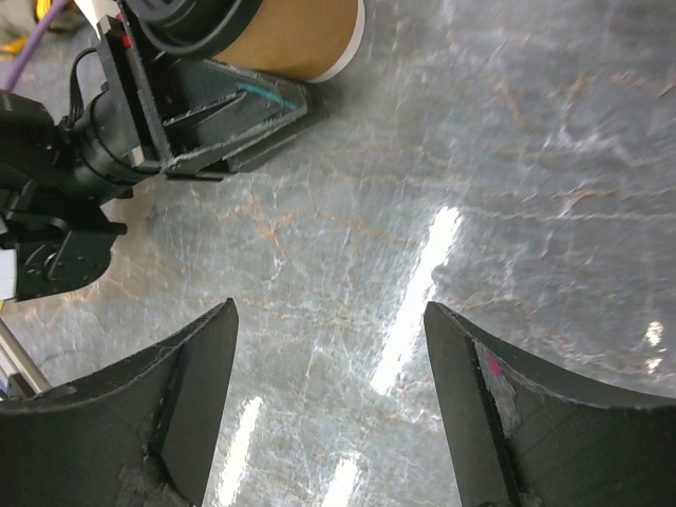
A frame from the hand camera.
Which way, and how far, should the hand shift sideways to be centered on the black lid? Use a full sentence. The arm's lateral step to align the jaws with the black lid is 2.1 in to the left.
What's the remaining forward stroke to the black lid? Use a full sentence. The along-axis distance from the fingertips to the black lid works out to 3.7 in.
